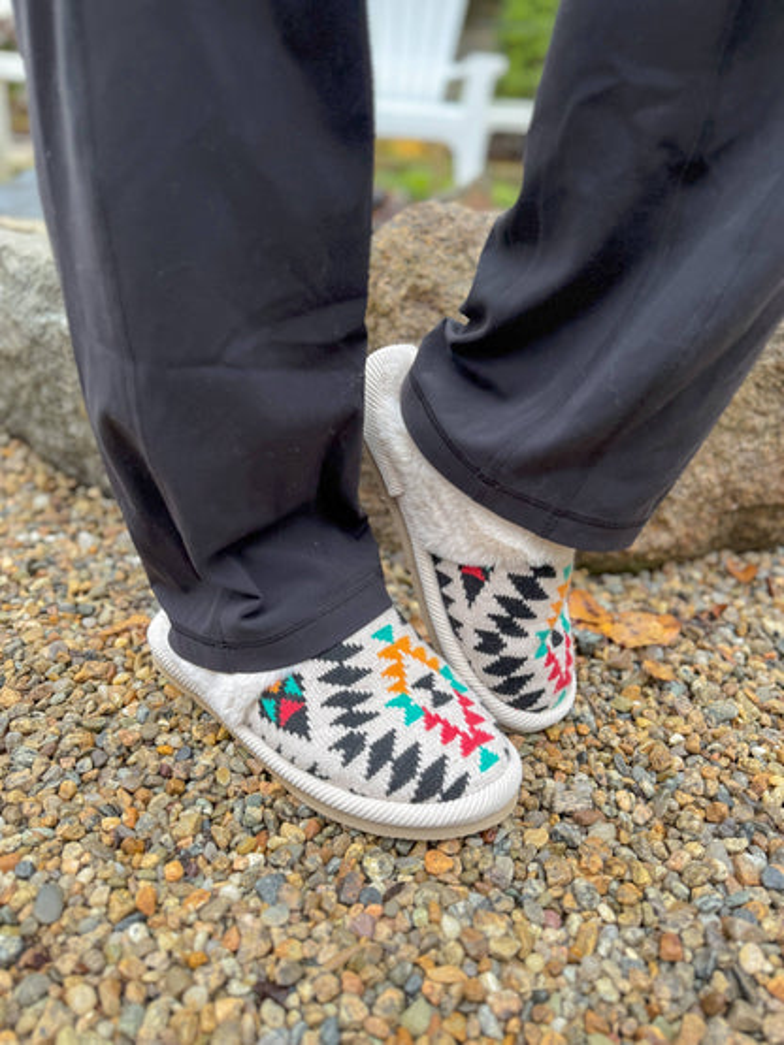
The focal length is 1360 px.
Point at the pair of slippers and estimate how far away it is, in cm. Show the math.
Pixel: (394, 684)
Edges: (345, 823), (413, 349)
Size in pixels = √((413 - 345)² + (823 - 349)²) = 479 px
Physical size ≈ 26.0 cm
Distance = focal length × physical size / size in pixels = 1360 × 26.0 / 479 = 73.8 cm
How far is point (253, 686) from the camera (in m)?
0.720
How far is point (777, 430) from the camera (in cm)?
98.8
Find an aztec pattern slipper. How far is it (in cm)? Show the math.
Pixel: (475, 571)
Edges: (370, 356), (555, 722)
Size in pixels = √((555 - 370)² + (722 - 356)²) = 410 px
Physical size ≈ 23.4 cm
Distance = focal length × physical size / size in pixels = 1360 × 23.4 / 410 = 77.6 cm
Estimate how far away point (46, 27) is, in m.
0.584
